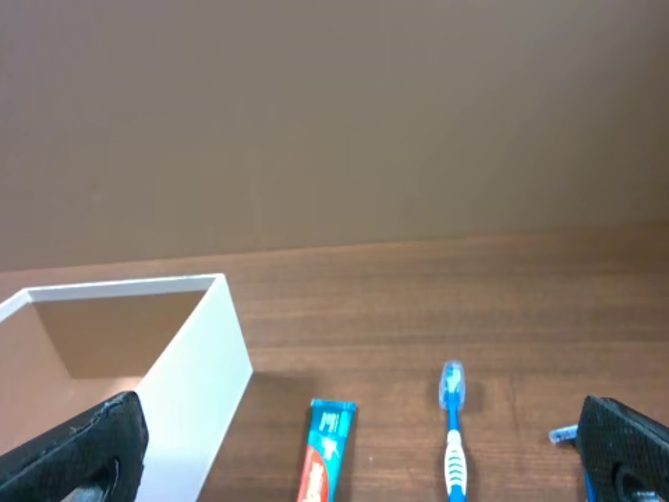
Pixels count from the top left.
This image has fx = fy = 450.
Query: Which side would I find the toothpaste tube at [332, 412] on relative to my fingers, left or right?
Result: left
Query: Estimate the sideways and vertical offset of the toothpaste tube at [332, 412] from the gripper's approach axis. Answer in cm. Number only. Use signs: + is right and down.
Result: (-3.2, +18.0)
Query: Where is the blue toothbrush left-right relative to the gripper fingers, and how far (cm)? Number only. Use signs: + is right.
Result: +6.0
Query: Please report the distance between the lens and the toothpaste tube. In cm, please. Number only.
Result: 33.8
